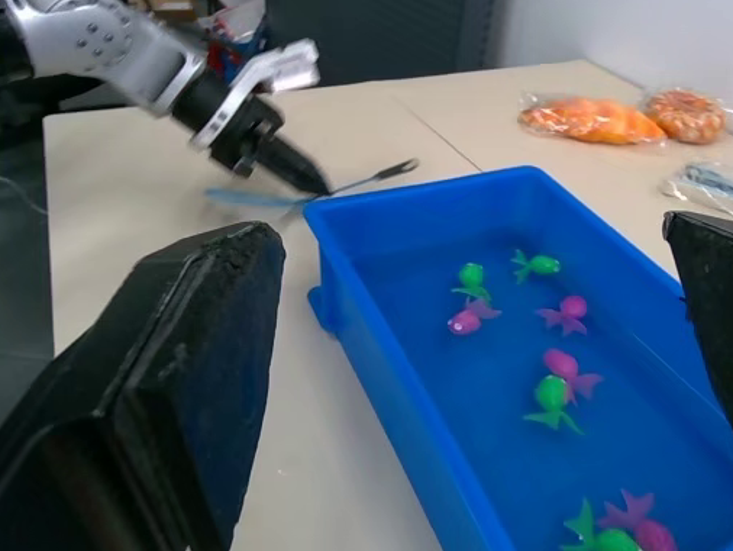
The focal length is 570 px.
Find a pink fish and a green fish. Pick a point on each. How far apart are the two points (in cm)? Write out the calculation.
Pink fish: pixel (571, 312), depth ≈ 41.1 cm
Green fish: pixel (552, 393), depth ≈ 34.1 cm
Offset across the image ≈ 4.6 cm
Depth offset = 41.1 - 34.1 = 7.0 cm
Straight-line distance = √(offset across the image² + depth offset²) = √(4.6² + 7.0²) = 8.4 cm
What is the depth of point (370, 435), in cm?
33.0
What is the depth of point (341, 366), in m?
0.37
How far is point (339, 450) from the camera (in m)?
0.32
